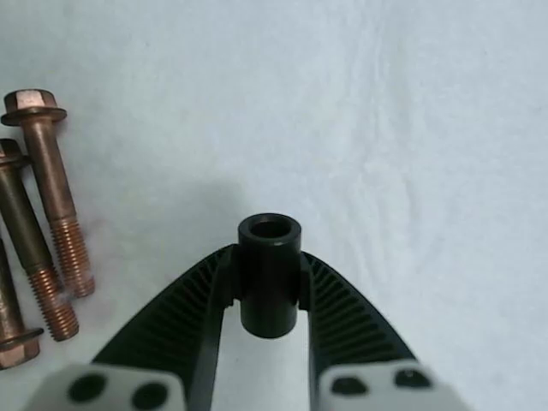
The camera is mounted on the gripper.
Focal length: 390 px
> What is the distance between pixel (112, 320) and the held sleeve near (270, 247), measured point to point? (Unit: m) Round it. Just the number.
0.08
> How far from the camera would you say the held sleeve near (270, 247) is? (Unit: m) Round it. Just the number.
0.12
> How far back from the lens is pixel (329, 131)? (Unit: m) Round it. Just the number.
0.15
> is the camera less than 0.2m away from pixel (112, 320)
Yes.
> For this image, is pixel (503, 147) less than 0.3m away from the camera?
Yes.
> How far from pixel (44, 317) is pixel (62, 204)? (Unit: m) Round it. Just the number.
0.04
